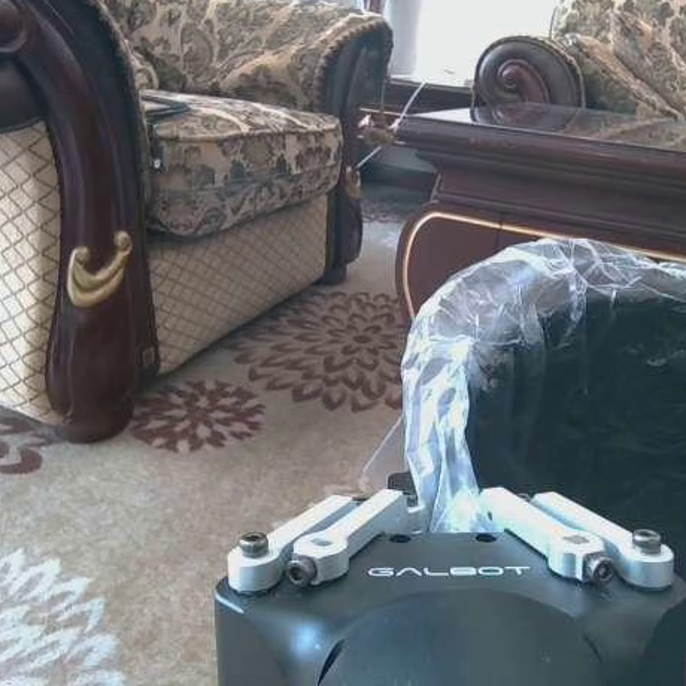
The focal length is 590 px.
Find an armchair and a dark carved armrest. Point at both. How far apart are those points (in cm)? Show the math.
Armchair: pixel (143, 149), depth: about 83.8 cm
Dark carved armrest: pixel (521, 67), depth: about 172.0 cm
Gap in the image plane: about 90.2 cm
Depth gap = 172.0 - 83.8 = 88.2 cm
Straight-line distance = sqrt(gap in the image plane^2 + depth gap^2) = sqrt(90.2^2 + 88.2^2) = 126.2 cm
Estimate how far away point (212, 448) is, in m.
0.929
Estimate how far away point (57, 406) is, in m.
0.831
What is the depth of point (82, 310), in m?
0.801
